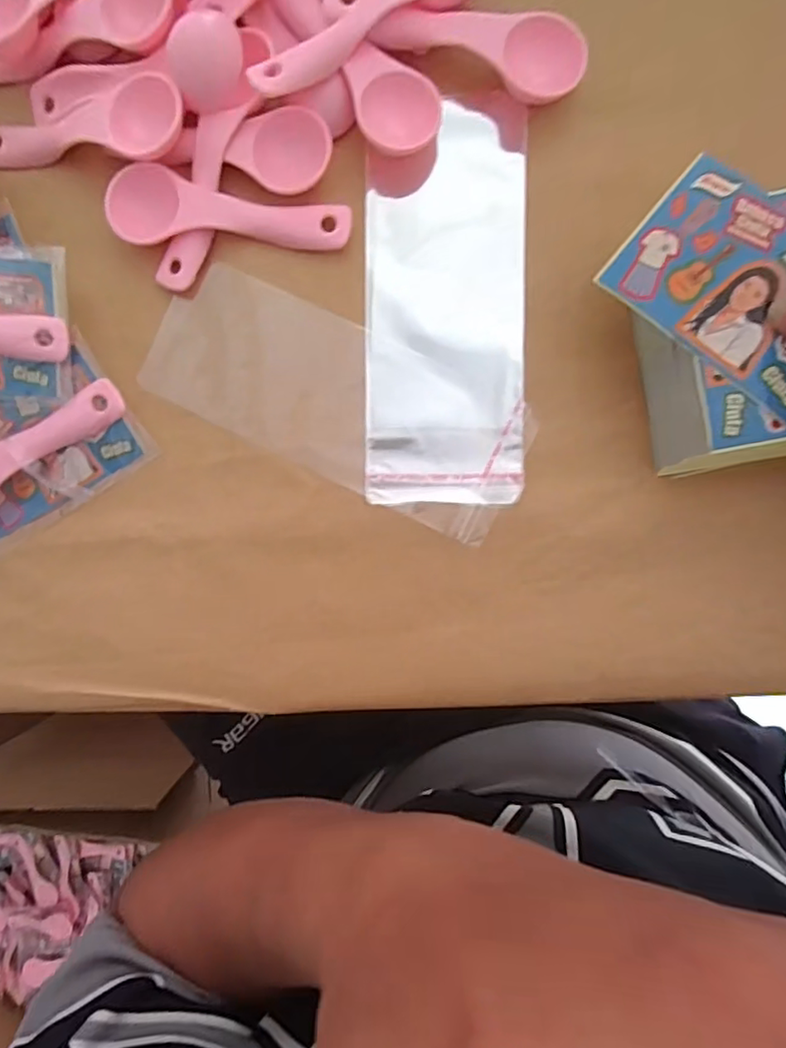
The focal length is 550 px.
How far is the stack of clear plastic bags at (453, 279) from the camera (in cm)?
25.3
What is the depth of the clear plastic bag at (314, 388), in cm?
25.3
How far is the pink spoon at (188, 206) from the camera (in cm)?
25.3
